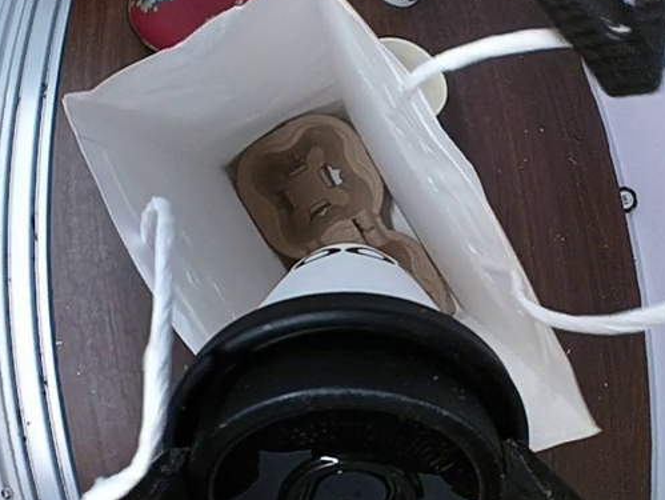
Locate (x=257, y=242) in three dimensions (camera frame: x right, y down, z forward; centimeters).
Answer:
(-6.4, -0.7, 38.5)

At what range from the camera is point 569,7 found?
0.08 metres

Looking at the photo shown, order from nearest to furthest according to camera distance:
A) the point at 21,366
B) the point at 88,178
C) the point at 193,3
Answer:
the point at 21,366
the point at 88,178
the point at 193,3

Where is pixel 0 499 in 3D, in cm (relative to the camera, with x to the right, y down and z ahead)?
(-31.0, 23.6, 30.0)

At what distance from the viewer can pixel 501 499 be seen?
88 millimetres

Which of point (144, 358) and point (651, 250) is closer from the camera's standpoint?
point (144, 358)

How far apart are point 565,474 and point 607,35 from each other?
1.775ft

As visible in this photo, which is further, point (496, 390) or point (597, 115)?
point (597, 115)

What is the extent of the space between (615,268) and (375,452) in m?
0.57

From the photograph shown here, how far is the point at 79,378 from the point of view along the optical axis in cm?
34.7

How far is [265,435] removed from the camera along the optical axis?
7.9 cm

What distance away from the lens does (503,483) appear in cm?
8.3

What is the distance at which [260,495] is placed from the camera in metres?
0.08

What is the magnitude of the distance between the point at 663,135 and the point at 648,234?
0.472ft

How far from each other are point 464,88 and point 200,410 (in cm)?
50.6

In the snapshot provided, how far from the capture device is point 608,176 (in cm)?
54.9

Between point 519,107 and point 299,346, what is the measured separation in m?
0.54

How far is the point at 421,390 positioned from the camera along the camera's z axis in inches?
3.08

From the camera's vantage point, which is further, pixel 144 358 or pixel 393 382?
pixel 144 358

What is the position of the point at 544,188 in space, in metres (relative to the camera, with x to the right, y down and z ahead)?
(0.259, -0.074, 0.509)

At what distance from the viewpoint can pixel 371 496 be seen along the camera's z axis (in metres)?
0.08

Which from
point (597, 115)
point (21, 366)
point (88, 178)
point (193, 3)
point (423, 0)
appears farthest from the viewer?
point (597, 115)
